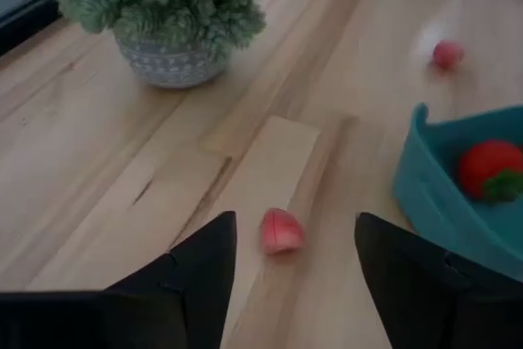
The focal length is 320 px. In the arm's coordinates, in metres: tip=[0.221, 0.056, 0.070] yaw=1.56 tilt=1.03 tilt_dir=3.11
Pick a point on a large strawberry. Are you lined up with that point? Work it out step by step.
Large strawberry: at (495, 168)
Going straight down, the gripper lands at: (281, 301)
Offset right in the picture: about 0.130 m
Offset up in the picture: about 0.070 m
Picture right, in the arm's axes = (cos(yaw), sin(yaw)) = (cos(1.56), sin(1.56)) = (0.011, 1.000)
Picture up, in the arm's axes = (-sin(yaw), cos(yaw)) = (-1.000, 0.011)
Move = offset right * picture right + offset up * picture up = 0.130 * (0.011, 1.000) + 0.070 * (-1.000, 0.011) = (-0.069, 0.131) m
New position = tip + move = (0.221, 0.056) + (-0.069, 0.131) = (0.152, 0.187) m
Distance to move = sqrt((-0.069)^2 + 0.131^2) = 0.148 m
Lined up (within 0.02 m)? 0.148 >= 0.02, so no
